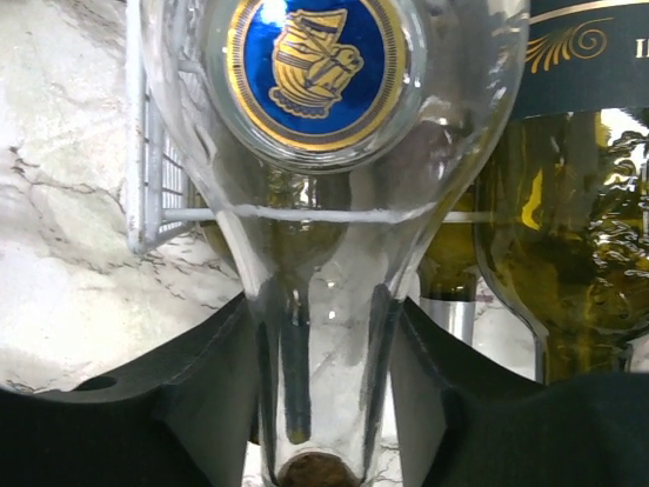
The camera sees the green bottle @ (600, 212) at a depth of 12 centimetres.
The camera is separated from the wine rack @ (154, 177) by 12 centimetres.
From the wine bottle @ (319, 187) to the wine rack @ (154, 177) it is 5 centimetres.
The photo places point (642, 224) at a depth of 12 centimetres.
